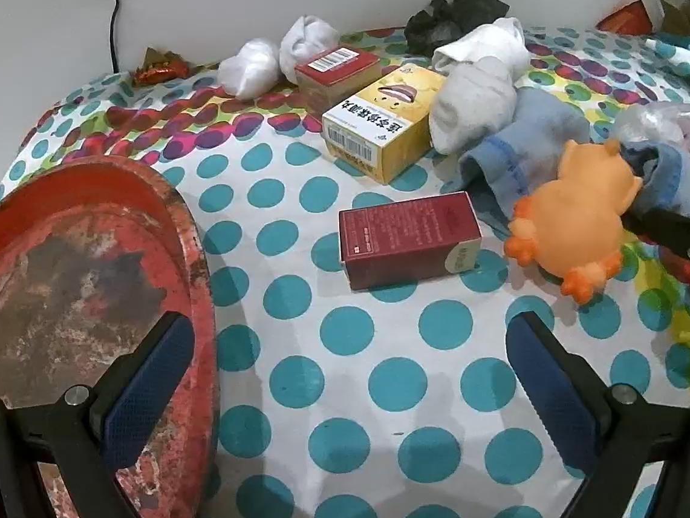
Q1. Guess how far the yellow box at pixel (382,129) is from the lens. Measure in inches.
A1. ~8.2 inches

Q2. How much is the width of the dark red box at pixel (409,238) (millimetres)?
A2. ~38 millimetres

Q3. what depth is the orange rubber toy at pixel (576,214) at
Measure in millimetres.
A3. ~136 millimetres

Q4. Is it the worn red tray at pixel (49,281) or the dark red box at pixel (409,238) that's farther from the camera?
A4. the worn red tray

